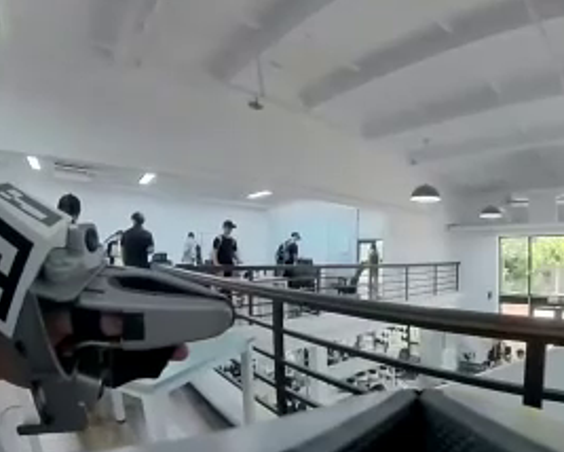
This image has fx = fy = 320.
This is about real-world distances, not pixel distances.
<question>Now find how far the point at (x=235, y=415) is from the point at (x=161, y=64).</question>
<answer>The vector from the point at (x=161, y=64) to the point at (x=235, y=415) has a length of 4040 mm.</answer>
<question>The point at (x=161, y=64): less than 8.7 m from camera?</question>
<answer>Yes.</answer>
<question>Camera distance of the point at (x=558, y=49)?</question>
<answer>The point at (x=558, y=49) is at a depth of 2463 mm.</answer>
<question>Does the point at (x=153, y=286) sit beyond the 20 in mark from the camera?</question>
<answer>No.</answer>
